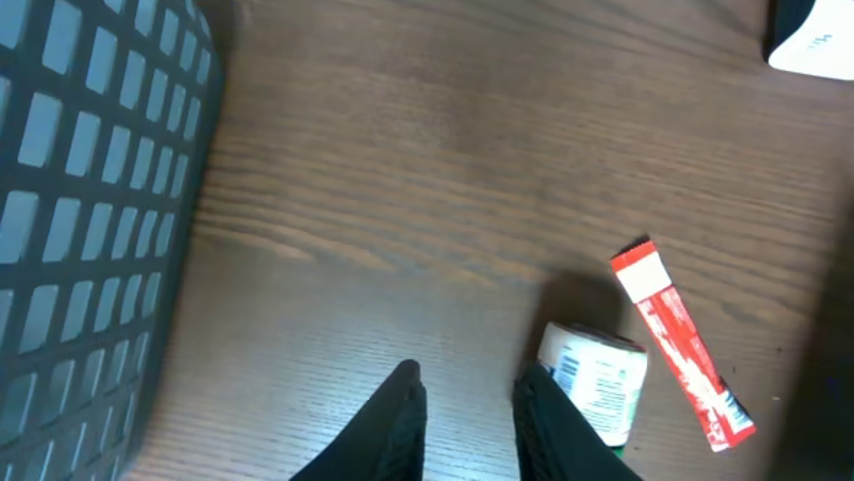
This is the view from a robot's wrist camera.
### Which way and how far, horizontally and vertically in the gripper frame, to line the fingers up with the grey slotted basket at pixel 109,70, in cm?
It's 15.4 centimetres left and 4.2 centimetres up.

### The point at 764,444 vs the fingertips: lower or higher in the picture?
In the picture, the point at 764,444 appears lower than the fingertips.

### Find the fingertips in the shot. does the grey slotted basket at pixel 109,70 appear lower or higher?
In the shot, the grey slotted basket at pixel 109,70 appears higher than the fingertips.

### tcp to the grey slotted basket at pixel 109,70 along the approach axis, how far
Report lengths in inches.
About 5.5 inches along the axis.

